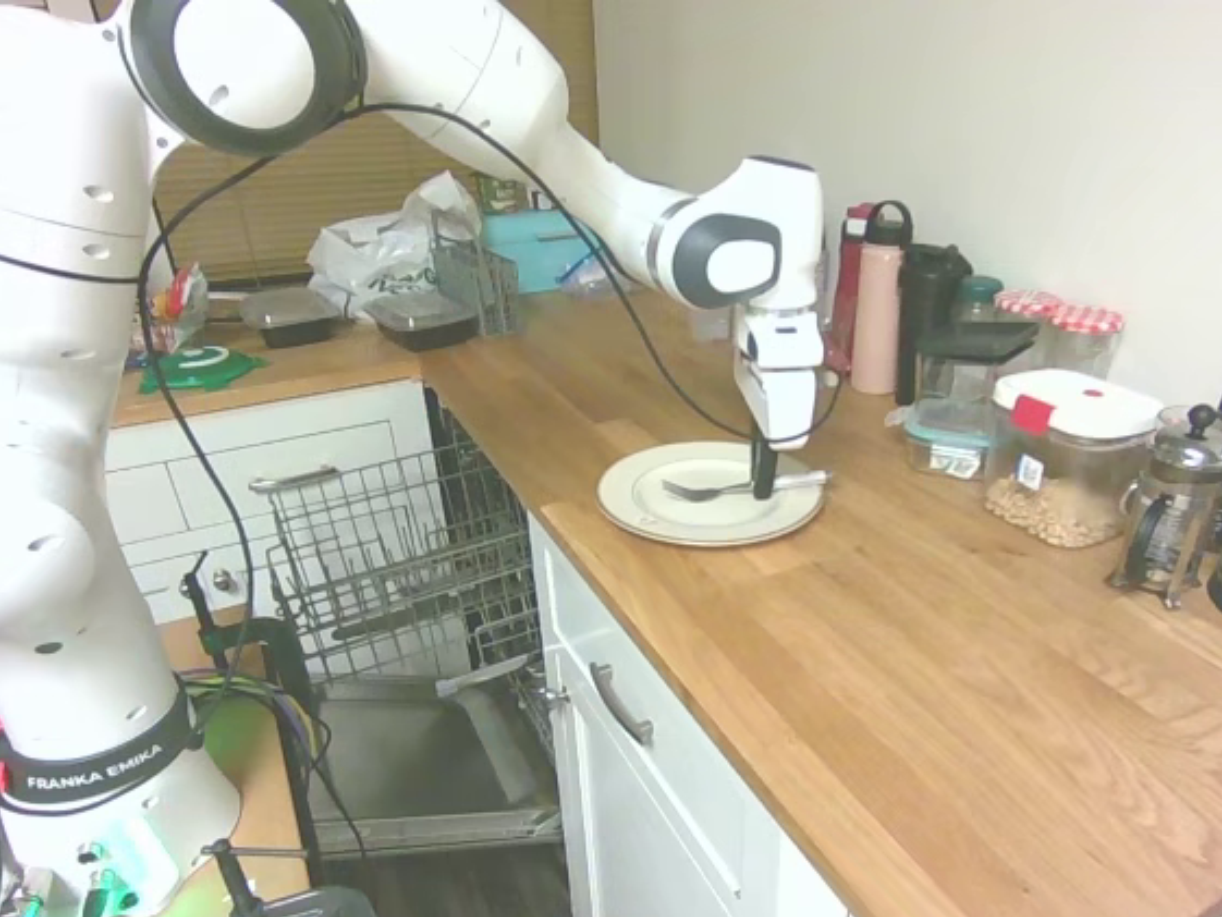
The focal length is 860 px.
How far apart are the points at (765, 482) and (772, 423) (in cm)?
14.1
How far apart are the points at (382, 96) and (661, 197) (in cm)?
28.4
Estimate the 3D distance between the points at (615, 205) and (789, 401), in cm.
24.9
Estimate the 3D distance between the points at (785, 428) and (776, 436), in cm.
1.2
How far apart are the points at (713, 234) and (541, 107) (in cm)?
18.4
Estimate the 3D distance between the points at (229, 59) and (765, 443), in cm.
58.5
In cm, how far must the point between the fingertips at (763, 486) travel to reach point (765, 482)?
1.6
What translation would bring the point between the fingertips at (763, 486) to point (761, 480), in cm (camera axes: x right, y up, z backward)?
-0.4, 0.7, 1.8
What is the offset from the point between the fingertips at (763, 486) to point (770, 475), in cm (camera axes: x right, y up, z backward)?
0.6, 1.1, 2.0
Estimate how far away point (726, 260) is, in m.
0.76
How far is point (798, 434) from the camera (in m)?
0.83
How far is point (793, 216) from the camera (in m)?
0.79
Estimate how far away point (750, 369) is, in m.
0.92
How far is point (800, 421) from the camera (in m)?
0.83
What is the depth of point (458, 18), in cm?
57.3
